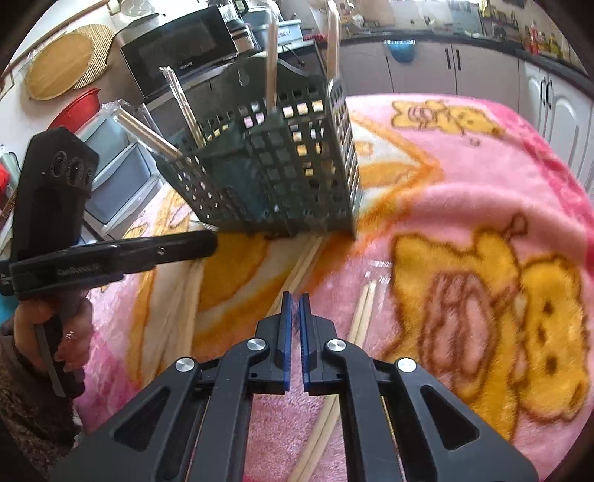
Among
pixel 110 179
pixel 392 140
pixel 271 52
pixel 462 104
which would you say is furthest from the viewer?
pixel 110 179

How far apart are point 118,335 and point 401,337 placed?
1.007 ft

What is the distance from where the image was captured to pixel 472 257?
0.137m

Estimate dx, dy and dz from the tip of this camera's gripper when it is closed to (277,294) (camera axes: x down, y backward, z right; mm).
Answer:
(4, -49, -15)

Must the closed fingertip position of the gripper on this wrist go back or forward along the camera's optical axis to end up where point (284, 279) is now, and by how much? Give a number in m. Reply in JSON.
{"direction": "forward", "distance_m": 0.056}

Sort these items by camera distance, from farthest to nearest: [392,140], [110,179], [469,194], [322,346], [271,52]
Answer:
[110,179] > [392,140] > [469,194] > [271,52] > [322,346]

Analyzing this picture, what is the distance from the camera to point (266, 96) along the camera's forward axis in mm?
177

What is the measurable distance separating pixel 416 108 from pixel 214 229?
1.355 ft

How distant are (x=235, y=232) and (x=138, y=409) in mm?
216

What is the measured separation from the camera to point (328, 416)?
106 millimetres

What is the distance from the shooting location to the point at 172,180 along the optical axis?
0.201 meters

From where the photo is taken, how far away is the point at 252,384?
6.6 cm

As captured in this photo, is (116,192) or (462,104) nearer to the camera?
(462,104)

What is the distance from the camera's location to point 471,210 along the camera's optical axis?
15.5cm

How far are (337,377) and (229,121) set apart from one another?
9.45 inches

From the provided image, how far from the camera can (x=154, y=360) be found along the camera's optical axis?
6.63 inches

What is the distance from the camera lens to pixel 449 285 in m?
0.133

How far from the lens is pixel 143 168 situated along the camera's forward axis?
67.0cm

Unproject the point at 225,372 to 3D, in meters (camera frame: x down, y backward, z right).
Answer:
(0.041, -0.063, -0.022)

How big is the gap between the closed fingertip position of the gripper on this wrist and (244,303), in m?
0.069

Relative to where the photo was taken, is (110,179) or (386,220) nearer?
(386,220)

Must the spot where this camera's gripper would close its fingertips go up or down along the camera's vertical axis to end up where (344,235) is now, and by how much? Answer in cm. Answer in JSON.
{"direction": "up", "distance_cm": 4.4}

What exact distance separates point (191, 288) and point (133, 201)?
2.220 ft

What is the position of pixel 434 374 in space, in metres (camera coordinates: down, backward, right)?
(0.078, -0.101, 0.084)

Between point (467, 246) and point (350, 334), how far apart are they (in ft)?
0.385

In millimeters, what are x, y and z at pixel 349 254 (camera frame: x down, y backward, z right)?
(8, -180, 44)

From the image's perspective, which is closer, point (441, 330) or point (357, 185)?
point (441, 330)
